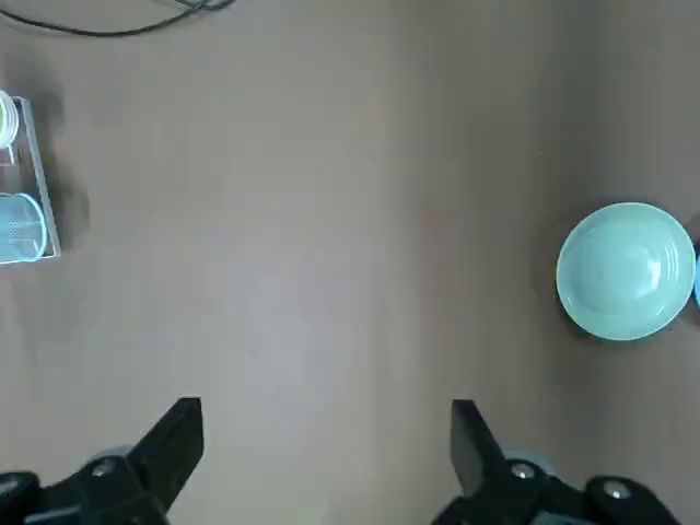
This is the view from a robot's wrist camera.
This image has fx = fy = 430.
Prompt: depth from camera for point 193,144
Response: approx. 0.601 metres

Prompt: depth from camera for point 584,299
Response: approx. 0.557 metres

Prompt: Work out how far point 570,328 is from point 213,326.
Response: approx. 0.521 metres

